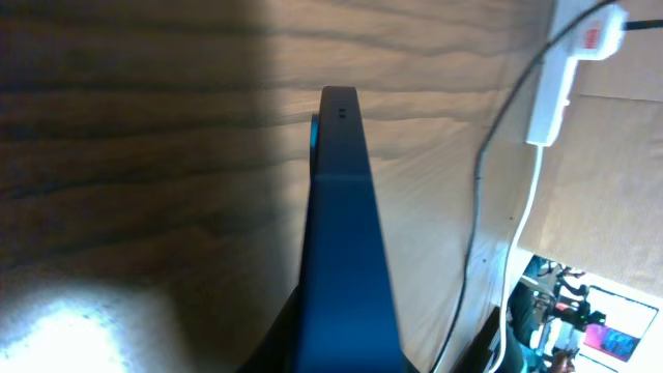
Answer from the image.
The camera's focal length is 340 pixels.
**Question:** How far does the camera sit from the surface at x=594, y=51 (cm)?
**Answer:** I'd say 32.6 cm.

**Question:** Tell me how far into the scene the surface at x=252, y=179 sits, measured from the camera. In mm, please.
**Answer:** It's 110 mm away.

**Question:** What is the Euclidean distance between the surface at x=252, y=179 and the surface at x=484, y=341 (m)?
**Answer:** ~0.543 m

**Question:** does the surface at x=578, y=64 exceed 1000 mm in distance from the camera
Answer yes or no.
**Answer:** no

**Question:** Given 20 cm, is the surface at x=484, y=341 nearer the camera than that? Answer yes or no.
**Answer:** no

